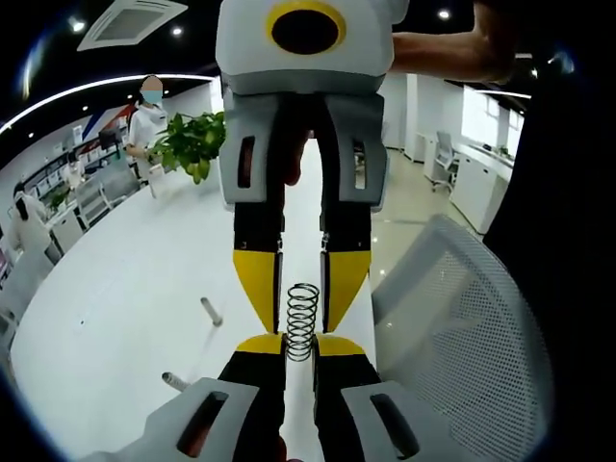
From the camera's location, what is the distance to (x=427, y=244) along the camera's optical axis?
22.8 centimetres

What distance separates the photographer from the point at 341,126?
8.6 cm

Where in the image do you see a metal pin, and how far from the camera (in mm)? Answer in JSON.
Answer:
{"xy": [209, 311], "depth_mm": 250}

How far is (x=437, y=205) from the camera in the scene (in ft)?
7.267

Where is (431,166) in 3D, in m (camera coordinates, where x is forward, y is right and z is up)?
(2.669, 2.094, 1.204)

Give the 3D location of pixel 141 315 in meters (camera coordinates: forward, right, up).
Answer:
(0.268, -0.295, -0.138)

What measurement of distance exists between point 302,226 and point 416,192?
8.946ft

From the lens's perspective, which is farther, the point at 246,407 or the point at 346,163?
the point at 346,163

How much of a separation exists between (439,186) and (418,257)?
3.247 meters

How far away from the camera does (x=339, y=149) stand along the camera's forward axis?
87mm

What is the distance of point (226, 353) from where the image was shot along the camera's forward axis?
0.232 meters

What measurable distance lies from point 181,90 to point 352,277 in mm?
6906

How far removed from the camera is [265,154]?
3.43 inches

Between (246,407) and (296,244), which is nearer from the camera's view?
(246,407)

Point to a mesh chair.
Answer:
(463, 318)

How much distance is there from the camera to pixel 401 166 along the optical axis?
3623 mm

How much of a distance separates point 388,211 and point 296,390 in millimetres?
2214

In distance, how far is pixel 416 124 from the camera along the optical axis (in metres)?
3.325

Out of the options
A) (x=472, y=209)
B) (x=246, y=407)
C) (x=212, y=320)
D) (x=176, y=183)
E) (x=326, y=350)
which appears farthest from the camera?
(x=472, y=209)
